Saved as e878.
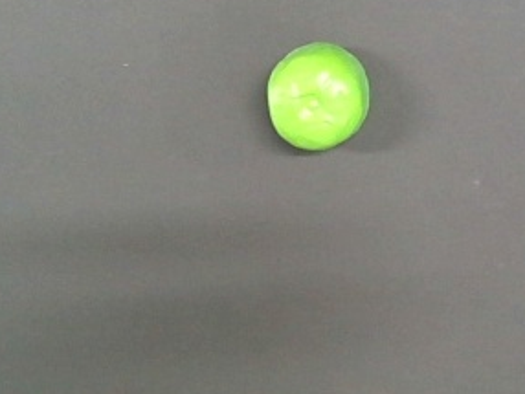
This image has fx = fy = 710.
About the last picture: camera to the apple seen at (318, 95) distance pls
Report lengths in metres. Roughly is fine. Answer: 0.49 metres
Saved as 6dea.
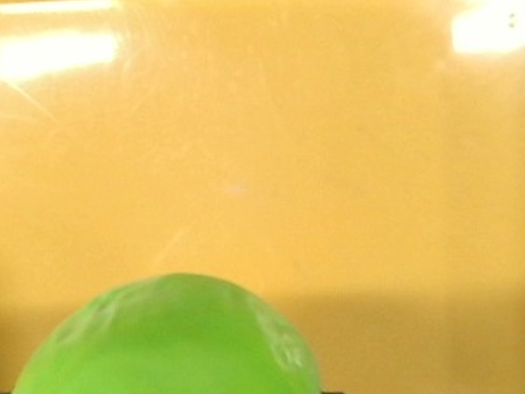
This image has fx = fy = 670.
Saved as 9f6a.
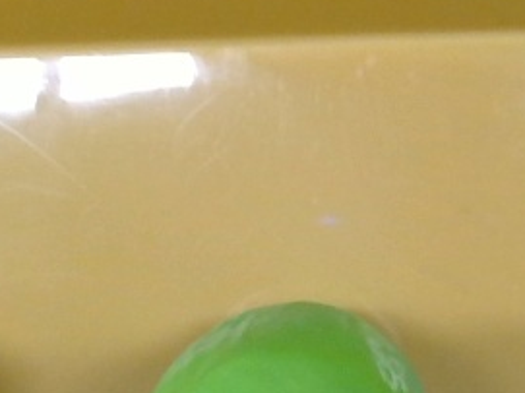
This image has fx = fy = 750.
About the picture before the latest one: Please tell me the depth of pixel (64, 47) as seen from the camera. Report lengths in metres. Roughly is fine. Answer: 0.23 metres
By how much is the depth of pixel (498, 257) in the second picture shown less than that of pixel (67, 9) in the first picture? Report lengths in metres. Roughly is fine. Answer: 0.33 metres
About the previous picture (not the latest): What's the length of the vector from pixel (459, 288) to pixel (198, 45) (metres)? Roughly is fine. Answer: 0.13 metres
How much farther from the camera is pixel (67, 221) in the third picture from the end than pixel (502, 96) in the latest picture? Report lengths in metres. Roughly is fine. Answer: 0.41 metres
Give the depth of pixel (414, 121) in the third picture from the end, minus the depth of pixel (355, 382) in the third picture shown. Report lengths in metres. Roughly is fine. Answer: 0.41 metres
